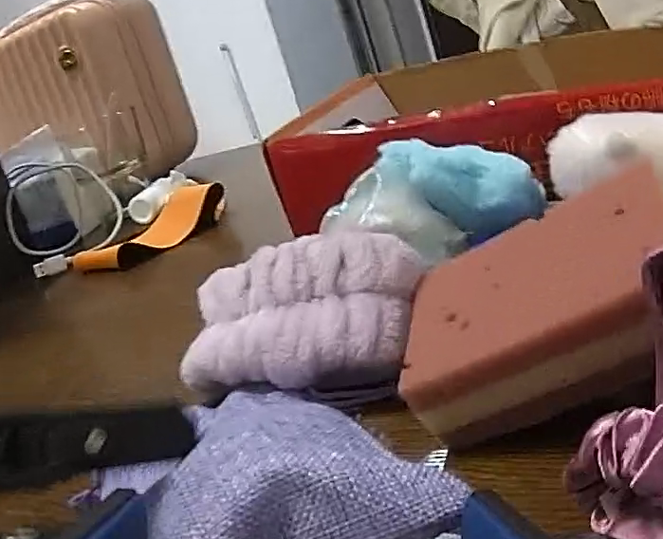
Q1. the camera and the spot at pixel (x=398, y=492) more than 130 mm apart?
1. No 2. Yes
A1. 2. Yes

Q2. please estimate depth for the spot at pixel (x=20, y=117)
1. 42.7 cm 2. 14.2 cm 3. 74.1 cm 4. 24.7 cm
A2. 3. 74.1 cm

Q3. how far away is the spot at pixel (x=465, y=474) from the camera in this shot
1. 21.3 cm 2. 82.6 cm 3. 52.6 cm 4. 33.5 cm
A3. 1. 21.3 cm

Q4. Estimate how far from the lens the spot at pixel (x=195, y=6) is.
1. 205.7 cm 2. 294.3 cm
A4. 2. 294.3 cm

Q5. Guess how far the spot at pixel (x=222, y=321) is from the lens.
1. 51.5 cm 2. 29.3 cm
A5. 2. 29.3 cm

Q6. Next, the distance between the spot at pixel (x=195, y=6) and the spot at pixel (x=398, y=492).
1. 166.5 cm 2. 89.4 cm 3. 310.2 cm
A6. 3. 310.2 cm

